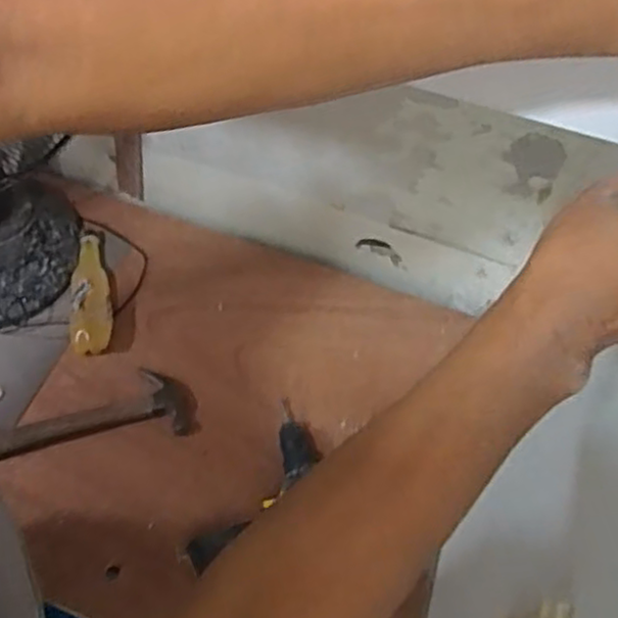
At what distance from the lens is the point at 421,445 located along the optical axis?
36.2cm

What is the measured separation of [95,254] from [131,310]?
0.106 m

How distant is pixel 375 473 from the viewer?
364mm

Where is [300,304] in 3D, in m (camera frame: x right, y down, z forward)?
(-0.017, -0.007, 1.126)

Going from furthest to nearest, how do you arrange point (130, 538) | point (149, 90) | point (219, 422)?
point (219, 422), point (130, 538), point (149, 90)

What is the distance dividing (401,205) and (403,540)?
0.752m

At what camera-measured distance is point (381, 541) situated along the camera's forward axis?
34.9 centimetres

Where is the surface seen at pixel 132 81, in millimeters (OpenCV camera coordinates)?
(-72, -93, 278)

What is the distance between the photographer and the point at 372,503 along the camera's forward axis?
14.09 inches

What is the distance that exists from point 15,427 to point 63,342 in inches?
5.78

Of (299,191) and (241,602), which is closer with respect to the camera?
(241,602)

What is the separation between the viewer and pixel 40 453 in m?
0.950

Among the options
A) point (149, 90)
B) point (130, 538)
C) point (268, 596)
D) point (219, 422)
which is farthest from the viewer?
point (219, 422)

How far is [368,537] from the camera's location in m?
0.351

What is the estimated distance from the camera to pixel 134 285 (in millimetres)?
1099

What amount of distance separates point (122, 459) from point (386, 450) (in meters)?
0.675

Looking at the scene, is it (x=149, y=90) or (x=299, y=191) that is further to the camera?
(x=299, y=191)

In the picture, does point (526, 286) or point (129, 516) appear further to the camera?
point (129, 516)

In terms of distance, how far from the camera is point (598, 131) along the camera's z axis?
38.2 centimetres

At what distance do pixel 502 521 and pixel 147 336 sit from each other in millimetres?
551

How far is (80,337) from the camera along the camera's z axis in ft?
3.298

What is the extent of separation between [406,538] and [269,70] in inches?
8.66

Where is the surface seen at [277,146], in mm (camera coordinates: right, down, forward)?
(-47, -234, 1015)
